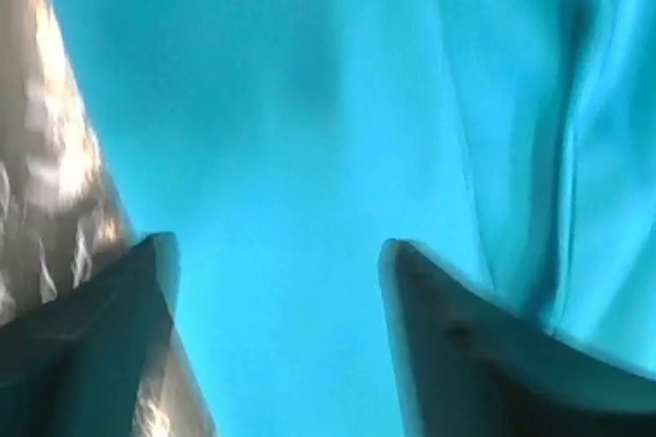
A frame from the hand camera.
- So if I just push forward from here, do I pass within 1 inch of the teal cloth located at (494, 6)? (yes/no)
= No
- How far in front of the end effector tip, along its axis, is the teal cloth located at (494, 6) in inches?
= 2.4
